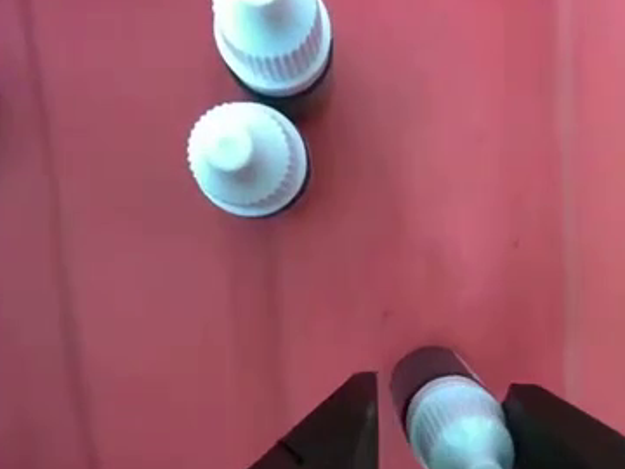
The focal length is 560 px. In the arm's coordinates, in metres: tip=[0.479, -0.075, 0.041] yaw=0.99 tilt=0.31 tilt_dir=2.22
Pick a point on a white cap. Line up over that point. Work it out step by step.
White cap: pixel (453, 426)
Spot straight below the gripper: (449, 399)
Offset right in the image ≈ -0.003 m
Offset up in the image ≈ -0.001 m
Image right, in the arm's axes = (cos(yaw), sin(yaw)) = (cos(0.99), sin(0.99)) = (0.549, 0.836)
Image up, in the arm's axes = (-sin(yaw), cos(yaw)) = (-0.836, 0.549)
Move = offset right * image right + offset up * image up = -0.003 * (0.549, 0.836) + (-0.001) * (-0.836, 0.549) = (-0.001, -0.003) m
New position = tip + move = (0.479, -0.075) + (-0.001, -0.003) = (0.478, -0.078) m
Distance to move = sqrt((-0.001)^2 + (-0.003)^2) = 0.003 m
Lined up before moving (within 0.02 m)? 0.003 < 0.02, so yes
